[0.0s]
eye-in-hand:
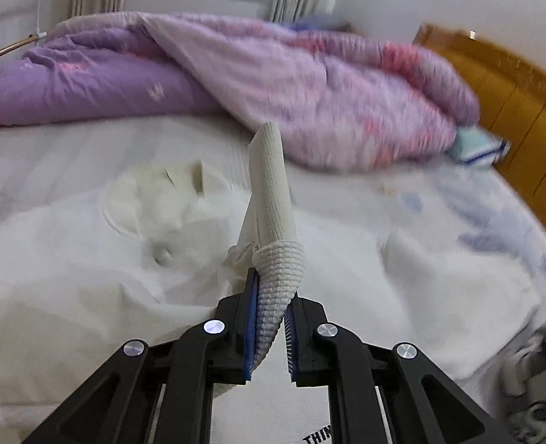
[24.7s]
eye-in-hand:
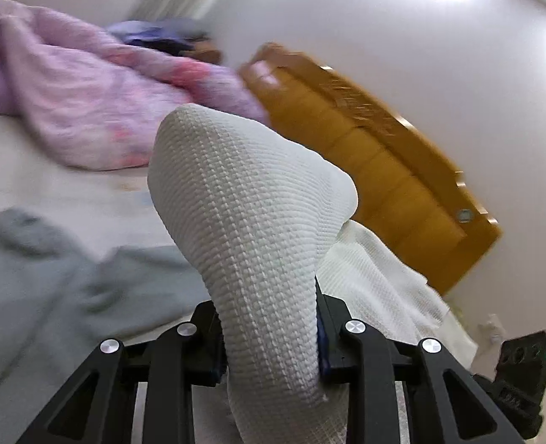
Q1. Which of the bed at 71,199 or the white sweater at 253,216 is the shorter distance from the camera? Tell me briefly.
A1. Going with the white sweater.

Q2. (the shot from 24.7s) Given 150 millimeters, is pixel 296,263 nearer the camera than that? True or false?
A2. true

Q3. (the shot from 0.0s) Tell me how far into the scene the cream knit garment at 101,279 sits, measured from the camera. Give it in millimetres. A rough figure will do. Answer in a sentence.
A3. I'd estimate 174 millimeters.

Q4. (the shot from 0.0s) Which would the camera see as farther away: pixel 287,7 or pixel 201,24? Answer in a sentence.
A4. Pixel 287,7 is the farther one.

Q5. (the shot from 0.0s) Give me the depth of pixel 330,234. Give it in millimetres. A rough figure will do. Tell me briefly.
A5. 332 millimeters from the camera.

